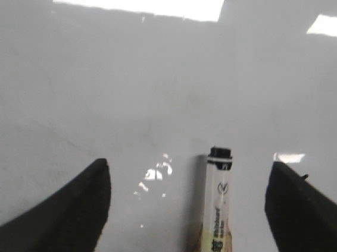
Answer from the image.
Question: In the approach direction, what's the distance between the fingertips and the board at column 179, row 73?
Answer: It's 89 millimetres.

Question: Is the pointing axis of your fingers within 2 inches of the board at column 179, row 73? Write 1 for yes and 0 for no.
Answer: 1

